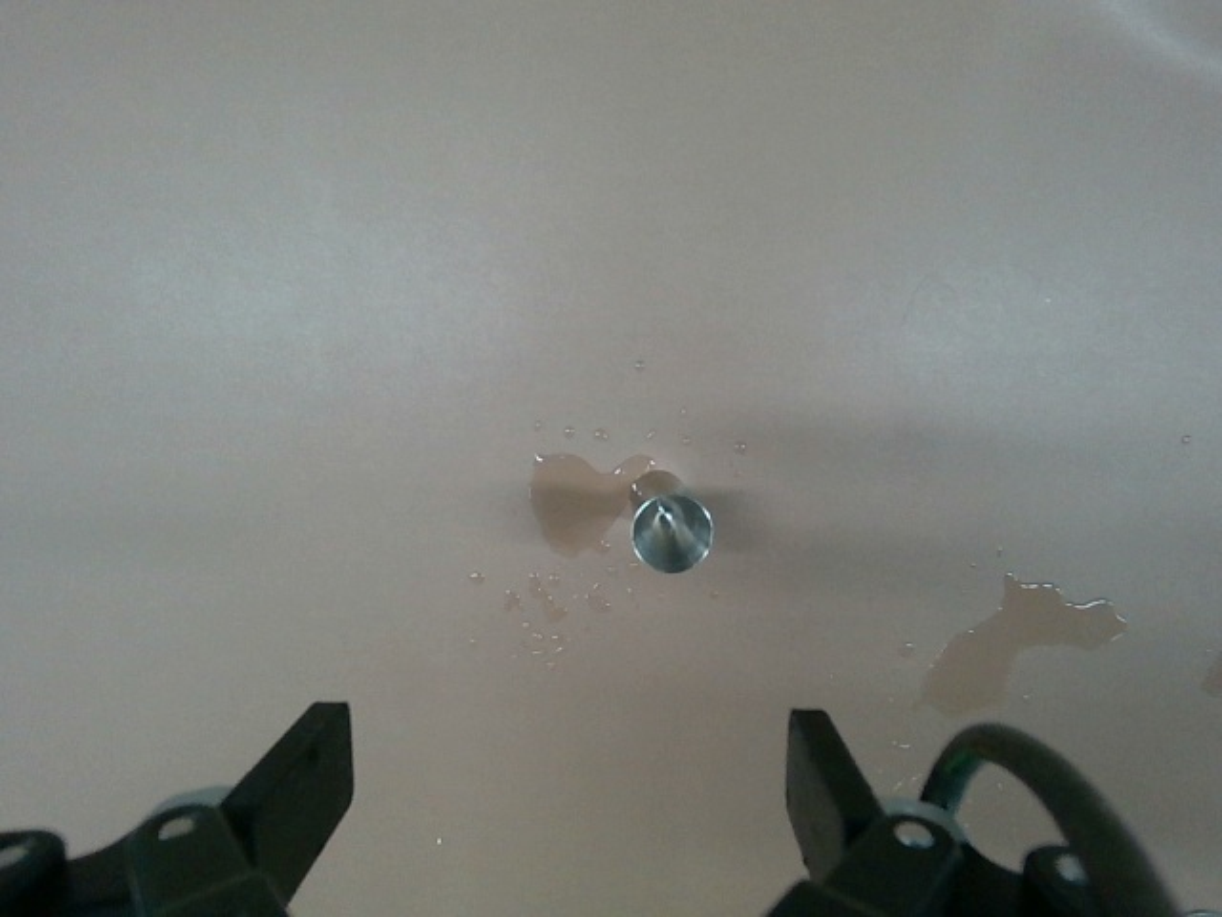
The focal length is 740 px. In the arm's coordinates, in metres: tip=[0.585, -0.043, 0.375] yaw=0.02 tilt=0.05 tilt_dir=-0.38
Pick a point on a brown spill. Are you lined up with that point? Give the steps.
Brown spill: pixel (579, 501)
Where the gripper would land: (579, 496)
Offset right in the image: about 0.000 m
Offset up in the image: about -0.004 m
Image right, in the arm's axes = (cos(yaw), sin(yaw)) = (cos(0.02), sin(0.02)) = (1.000, 0.020)
Image up, in the arm's axes = (-sin(yaw), cos(yaw)) = (-0.020, 1.000)
Move = offset right * image right + offset up * image up = 0.000 * (1.000, 0.020) + (-0.004) * (-0.020, 1.000) = (0.000, -0.004) m
Goal = tip + move = (0.585, -0.043) + (0.000, -0.004) = (0.585, -0.047) m
Distance to move = sqrt(0.000^2 + (-0.004)^2) = 0.004 m
Lined up (within 0.02 m)? 0.004 < 0.02, so yes
